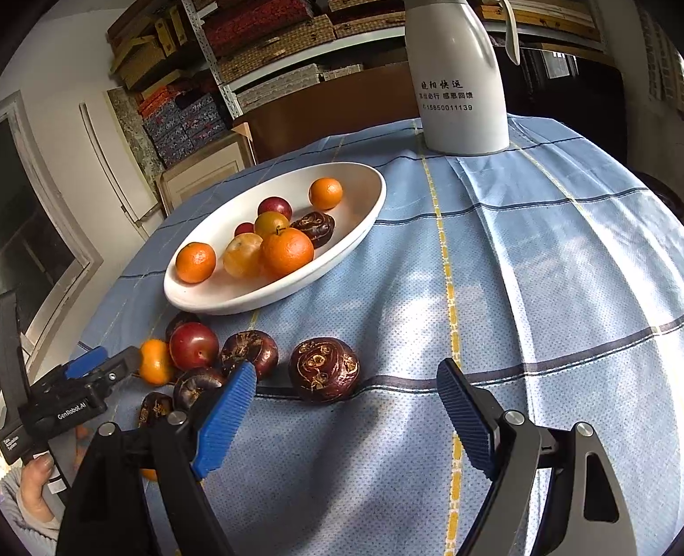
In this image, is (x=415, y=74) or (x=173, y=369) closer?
(x=173, y=369)

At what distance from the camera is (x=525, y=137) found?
13.17 inches

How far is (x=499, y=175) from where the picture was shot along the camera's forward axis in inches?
10.62

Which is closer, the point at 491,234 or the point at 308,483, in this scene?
the point at 308,483

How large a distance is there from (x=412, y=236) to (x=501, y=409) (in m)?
0.180

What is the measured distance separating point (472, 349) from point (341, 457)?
0.309ft

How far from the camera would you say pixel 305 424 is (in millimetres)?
140

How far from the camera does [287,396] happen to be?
0.515 ft

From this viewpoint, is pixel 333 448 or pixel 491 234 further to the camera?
pixel 491 234

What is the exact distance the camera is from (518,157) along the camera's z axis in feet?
0.968

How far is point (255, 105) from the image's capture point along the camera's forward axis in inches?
41.66

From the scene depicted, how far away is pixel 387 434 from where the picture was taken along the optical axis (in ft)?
0.395

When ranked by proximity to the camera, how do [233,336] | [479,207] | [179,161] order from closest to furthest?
1. [233,336]
2. [479,207]
3. [179,161]

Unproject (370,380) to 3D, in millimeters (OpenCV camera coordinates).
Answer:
(16, 57, 143)

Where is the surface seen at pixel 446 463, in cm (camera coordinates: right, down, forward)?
(4.9, 8.7, 10.1)

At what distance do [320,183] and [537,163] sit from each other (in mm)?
287

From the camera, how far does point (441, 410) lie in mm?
122

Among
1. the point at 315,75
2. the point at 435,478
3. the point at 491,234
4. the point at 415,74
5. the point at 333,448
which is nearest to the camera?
the point at 435,478

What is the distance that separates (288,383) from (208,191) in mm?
625

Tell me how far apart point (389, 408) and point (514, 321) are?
0.092 meters

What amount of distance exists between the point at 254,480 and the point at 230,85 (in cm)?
139.4

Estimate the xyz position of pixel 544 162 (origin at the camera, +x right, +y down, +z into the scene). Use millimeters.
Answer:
(267, -158, 265)

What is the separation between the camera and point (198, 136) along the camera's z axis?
3.899 ft
